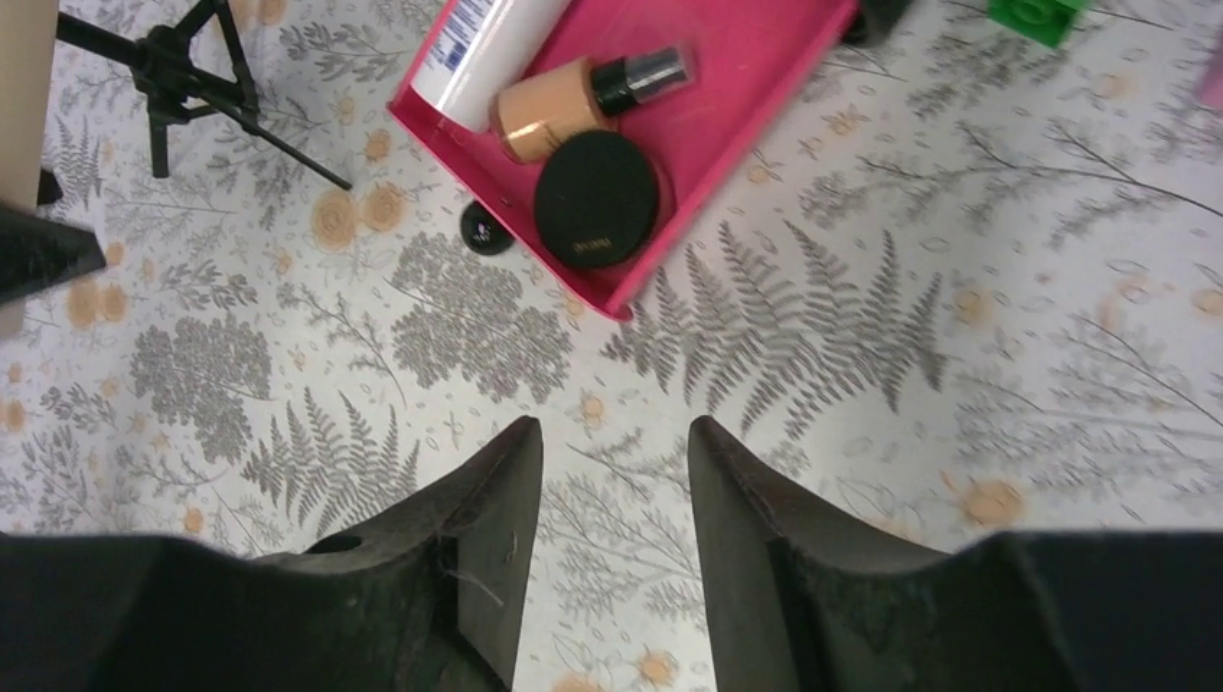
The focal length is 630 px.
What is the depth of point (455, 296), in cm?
35.7
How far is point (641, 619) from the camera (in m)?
0.314
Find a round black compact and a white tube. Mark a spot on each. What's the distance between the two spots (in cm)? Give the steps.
Round black compact: pixel (596, 191), depth ≈ 28.2 cm
White tube: pixel (495, 32), depth ≈ 28.8 cm
Offset across the image ≈ 8.9 cm
Depth offset = 28.8 - 28.2 = 0.6 cm
Straight-line distance = sqrt(offset across the image^2 + depth offset^2) = sqrt(8.9^2 + 0.6^2) = 8.9 cm
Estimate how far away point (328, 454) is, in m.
0.397
